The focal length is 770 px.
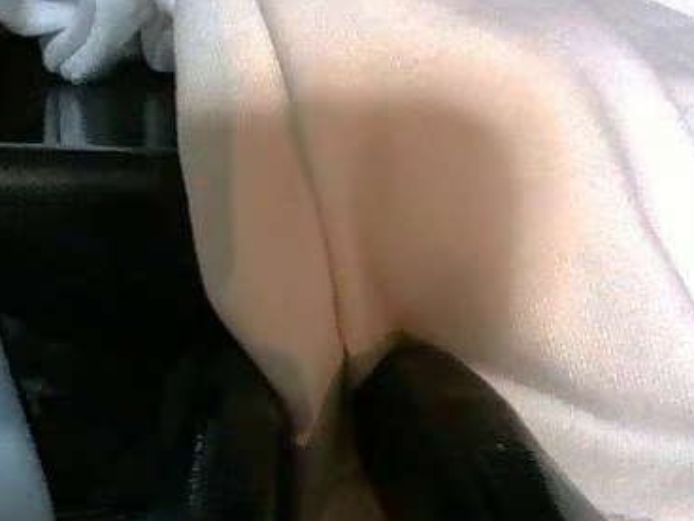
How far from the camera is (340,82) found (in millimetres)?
86

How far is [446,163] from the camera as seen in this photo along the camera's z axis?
89 millimetres

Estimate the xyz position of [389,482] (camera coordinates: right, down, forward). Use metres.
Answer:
(0.004, 0.023, 0.078)

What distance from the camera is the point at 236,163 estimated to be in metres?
0.083

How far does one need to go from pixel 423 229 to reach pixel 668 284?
29 millimetres

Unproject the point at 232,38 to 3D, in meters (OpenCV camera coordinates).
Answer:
(-0.013, -0.025, 0.086)

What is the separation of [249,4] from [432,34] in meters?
0.021

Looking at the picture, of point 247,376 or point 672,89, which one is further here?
point 672,89

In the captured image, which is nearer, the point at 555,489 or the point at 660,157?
the point at 555,489

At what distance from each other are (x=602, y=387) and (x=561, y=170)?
0.083 ft

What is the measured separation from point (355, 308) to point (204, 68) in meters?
0.032

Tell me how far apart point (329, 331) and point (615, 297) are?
33mm

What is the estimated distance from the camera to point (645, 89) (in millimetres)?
101

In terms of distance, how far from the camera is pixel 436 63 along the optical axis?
0.088 meters

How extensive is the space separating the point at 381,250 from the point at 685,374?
0.037m

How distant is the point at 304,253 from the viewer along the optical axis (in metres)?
0.085

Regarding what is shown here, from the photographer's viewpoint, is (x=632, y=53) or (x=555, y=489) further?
(x=632, y=53)

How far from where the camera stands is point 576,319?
0.090 metres

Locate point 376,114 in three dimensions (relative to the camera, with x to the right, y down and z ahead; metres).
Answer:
(0.003, -0.016, 0.087)

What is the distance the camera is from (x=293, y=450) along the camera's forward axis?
0.080 metres

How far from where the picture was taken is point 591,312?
90mm
